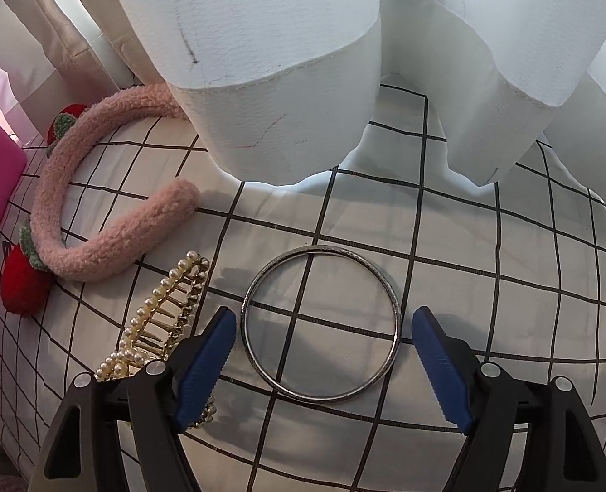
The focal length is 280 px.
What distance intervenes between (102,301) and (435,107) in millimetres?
242

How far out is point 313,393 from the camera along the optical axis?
0.113 m

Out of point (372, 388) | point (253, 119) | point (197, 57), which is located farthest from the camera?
point (372, 388)

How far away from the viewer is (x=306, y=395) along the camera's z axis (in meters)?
0.113

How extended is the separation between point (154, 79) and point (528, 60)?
0.717ft

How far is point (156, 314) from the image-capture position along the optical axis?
0.130 metres

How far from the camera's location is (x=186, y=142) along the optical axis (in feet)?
0.544

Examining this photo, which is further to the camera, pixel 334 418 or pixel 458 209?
pixel 458 209

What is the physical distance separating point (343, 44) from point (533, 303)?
15.1 centimetres

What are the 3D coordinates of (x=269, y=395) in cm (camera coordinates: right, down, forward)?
(-1.6, 6.8, 11.5)

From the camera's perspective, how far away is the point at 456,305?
117 millimetres

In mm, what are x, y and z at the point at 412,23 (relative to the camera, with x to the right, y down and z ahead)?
(57, -123, 109)

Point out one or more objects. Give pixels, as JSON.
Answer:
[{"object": "silver bangle", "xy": [320, 323]}]

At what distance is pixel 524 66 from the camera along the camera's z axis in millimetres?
60

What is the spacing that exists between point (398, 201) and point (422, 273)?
0.039 m

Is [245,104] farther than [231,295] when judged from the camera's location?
No

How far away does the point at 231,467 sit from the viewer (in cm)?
10.4

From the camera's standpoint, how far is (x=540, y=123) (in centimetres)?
7.4
